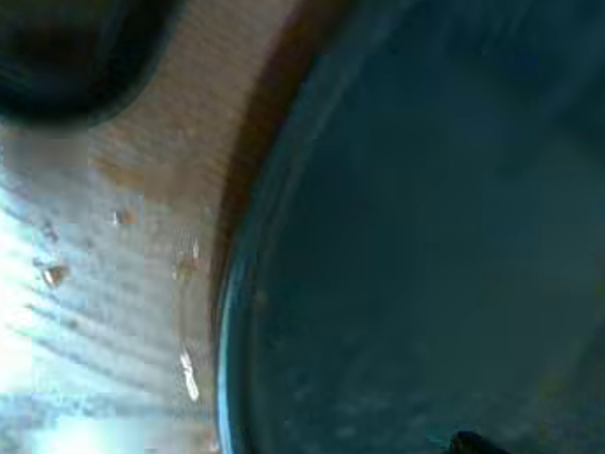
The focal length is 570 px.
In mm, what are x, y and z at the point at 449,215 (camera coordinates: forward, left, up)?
(213, -50, 4)

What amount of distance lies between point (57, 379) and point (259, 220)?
0.275 ft

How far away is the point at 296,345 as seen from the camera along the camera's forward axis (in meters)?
0.203

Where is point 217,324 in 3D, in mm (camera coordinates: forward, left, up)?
(190, 29, -33)

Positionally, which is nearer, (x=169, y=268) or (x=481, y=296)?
(x=169, y=268)

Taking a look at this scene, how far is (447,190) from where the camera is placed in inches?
8.26

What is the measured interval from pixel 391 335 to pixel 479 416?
0.203 feet

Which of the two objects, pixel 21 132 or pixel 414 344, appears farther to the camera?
pixel 414 344

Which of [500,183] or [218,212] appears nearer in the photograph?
[218,212]

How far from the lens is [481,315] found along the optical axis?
0.231m

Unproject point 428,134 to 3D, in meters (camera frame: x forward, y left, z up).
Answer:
(0.200, -0.040, 0.030)

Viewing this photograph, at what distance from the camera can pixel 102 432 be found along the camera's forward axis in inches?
7.28

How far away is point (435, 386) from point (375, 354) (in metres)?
0.033

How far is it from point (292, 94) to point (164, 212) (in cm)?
5.4

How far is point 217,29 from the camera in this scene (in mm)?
166

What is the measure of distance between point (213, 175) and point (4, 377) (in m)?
0.093

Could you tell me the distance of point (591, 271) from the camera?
0.805ft

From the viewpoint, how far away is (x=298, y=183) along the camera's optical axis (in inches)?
7.34

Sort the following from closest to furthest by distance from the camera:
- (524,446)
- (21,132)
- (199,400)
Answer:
1. (21,132)
2. (199,400)
3. (524,446)

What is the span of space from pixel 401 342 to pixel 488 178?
6.6 centimetres

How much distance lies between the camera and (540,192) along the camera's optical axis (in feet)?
0.737

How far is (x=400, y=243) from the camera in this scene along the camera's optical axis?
208mm

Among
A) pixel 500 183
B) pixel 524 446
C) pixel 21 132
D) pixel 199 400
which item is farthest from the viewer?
pixel 524 446
